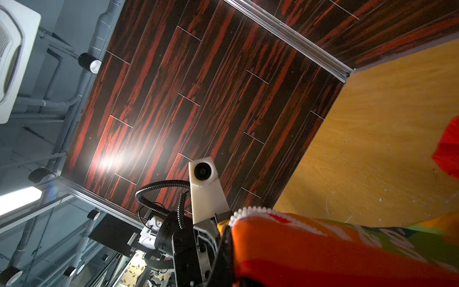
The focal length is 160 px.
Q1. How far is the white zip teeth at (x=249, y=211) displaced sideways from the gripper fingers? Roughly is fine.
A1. 1 centimeter right, more or less.

